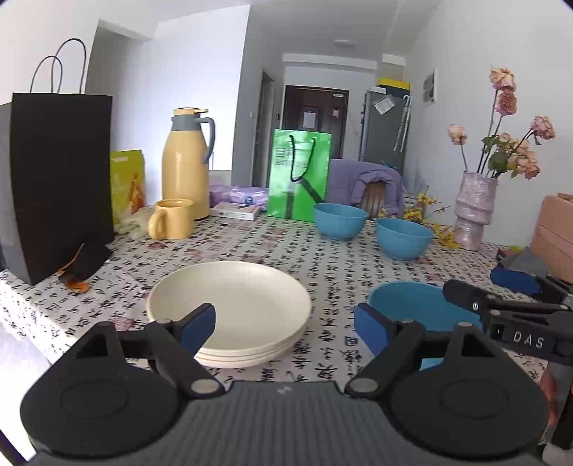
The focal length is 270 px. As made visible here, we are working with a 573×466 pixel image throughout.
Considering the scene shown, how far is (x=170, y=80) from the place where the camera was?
283.9cm

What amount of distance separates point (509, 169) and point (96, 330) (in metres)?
0.922

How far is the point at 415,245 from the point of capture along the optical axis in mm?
557

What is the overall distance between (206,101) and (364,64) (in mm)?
3007

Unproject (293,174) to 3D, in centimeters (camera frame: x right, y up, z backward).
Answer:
(2.0, 17.7, -81.1)

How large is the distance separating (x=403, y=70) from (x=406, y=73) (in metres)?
0.230

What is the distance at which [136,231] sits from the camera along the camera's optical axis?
0.576 m

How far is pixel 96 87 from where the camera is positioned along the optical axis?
3.006 meters

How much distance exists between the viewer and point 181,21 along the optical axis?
2.566 m

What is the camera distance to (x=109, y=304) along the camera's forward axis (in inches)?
12.80

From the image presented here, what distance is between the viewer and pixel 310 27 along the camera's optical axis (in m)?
2.935

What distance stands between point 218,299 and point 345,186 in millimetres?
1196

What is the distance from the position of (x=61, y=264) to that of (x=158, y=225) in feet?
0.772

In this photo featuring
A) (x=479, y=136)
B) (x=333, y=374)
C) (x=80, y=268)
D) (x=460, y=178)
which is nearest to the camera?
(x=333, y=374)

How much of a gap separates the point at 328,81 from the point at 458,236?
15.627 feet

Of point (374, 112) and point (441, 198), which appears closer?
point (441, 198)

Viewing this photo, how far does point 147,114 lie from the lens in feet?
9.919

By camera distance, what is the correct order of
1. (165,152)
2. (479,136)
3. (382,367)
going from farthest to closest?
1. (479,136)
2. (165,152)
3. (382,367)

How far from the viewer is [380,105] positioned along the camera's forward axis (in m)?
2.955

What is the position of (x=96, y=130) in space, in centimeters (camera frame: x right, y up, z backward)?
(-39.0, 21.4, -42.8)

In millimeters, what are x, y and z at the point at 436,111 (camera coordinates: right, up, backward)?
(1330, 1087, -1974)

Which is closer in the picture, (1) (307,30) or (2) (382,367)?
(2) (382,367)

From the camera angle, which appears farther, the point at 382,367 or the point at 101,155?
the point at 101,155
